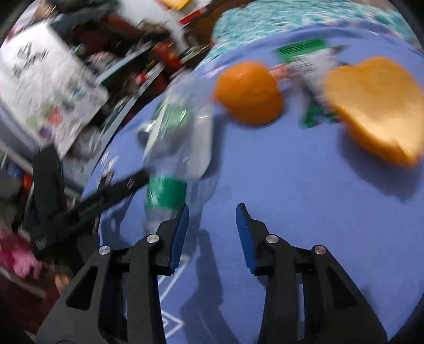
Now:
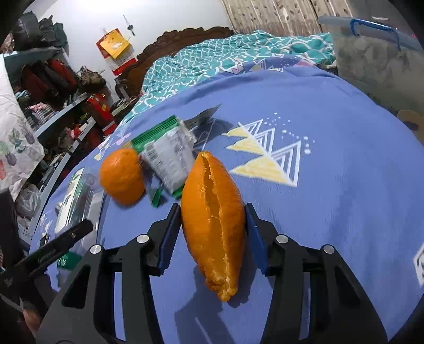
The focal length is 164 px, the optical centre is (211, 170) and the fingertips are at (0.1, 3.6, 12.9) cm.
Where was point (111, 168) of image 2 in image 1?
[240, 79]
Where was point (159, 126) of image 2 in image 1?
[302, 44]
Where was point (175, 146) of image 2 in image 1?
[331, 65]
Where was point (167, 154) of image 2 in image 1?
[323, 70]
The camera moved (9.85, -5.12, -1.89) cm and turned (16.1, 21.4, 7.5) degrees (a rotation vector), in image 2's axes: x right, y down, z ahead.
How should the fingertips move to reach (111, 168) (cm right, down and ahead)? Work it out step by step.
In image 1: (240, 79)
Lens distortion: too large to triangulate
Depth ≈ 19.8 cm
Right of the camera ≈ -14.0 cm
Down from the camera ≈ -0.2 cm
Offset = (right, down, depth) - fingertips = (-14.0, -0.2, 19.8) - (0.1, 3.6, 12.9) = (-14.1, -3.8, 6.9) cm
Would the fingertips close on that exact spot? no
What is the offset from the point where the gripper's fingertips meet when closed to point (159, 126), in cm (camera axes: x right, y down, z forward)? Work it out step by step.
In image 1: (302, 44)
Lens distortion: too large to triangulate
Depth ≈ 19.5 cm
Right of the camera ≈ -6.6 cm
Down from the camera ≈ -5.5 cm
Offset = (right, down, depth) - fingertips = (-6.6, -5.5, 19.5) - (0.1, 3.6, 12.9) = (-6.7, -9.1, 6.6) cm
Would the fingertips close on that exact spot? no
